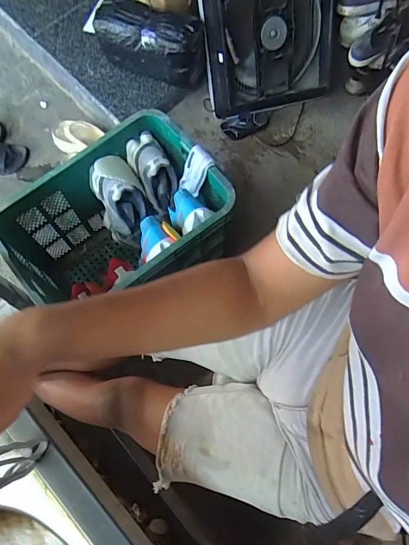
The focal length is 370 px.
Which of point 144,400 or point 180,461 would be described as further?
point 144,400

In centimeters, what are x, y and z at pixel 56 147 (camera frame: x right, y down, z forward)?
(-53.5, -42.2, 142.8)

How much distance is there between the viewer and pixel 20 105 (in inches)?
59.10

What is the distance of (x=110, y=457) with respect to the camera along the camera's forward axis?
101.6cm

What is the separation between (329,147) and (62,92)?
98.5 centimetres

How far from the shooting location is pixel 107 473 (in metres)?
0.992

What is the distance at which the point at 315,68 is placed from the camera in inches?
52.42

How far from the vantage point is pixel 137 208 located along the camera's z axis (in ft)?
3.605

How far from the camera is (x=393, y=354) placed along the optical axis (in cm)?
31.6

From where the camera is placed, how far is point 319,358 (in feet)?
1.497

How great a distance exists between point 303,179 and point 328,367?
99.8 centimetres

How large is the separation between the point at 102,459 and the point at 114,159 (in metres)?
0.839

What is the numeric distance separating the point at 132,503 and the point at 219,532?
0.873 feet

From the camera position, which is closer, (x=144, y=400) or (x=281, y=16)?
(x=144, y=400)

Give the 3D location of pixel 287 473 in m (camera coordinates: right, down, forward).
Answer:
(0.108, 0.266, 0.446)

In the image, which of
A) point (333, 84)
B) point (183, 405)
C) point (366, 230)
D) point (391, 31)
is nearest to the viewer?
point (366, 230)

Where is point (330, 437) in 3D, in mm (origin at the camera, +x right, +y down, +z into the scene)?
(142, 191, 394)

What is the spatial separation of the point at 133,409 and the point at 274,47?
116.1 cm

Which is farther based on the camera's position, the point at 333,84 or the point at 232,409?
the point at 333,84

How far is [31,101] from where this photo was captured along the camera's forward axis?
4.893 ft

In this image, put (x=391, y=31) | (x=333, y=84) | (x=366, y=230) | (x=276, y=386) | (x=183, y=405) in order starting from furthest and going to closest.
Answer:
(x=333, y=84), (x=391, y=31), (x=183, y=405), (x=276, y=386), (x=366, y=230)

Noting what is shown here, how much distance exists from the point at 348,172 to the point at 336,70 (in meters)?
1.223

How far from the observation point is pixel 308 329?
0.478 metres
